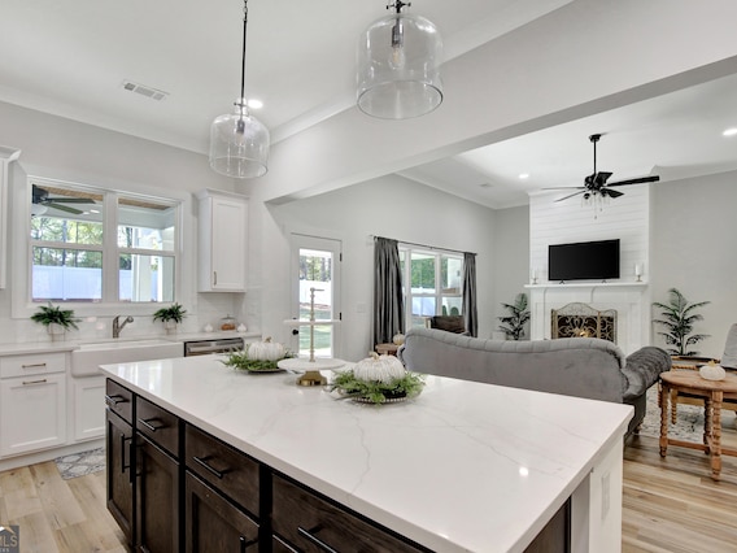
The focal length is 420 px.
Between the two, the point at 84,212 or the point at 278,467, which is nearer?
the point at 278,467

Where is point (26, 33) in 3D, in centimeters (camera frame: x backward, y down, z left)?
(-275, -166, 234)

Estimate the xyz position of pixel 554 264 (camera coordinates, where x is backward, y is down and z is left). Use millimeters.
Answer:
(-7470, -217, -3257)

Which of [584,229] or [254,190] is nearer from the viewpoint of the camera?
[254,190]

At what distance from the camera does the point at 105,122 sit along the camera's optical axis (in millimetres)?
4005

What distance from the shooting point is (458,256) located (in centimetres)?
785

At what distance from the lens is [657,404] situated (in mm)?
5297

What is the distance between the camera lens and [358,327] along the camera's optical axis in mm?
5788

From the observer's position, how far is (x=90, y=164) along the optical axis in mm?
3949

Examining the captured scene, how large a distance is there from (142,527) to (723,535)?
10.2 feet

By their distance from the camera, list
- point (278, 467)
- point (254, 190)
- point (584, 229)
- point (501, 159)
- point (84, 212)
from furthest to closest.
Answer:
point (584, 229)
point (501, 159)
point (254, 190)
point (84, 212)
point (278, 467)

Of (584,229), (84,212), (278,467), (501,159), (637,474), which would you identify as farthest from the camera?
(584,229)

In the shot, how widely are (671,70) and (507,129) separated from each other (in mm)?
837

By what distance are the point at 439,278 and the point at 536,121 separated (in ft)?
16.1

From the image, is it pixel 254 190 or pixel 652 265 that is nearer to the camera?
pixel 254 190

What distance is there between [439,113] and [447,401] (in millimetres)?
2152

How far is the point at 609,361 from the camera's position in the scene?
106 inches

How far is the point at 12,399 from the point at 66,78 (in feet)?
8.47

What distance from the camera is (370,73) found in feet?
5.73

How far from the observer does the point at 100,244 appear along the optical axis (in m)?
4.05

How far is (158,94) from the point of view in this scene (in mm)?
3630

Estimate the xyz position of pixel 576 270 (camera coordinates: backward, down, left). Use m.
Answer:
(-7.21, -0.10, -3.51)

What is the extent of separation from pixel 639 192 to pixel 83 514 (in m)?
7.79
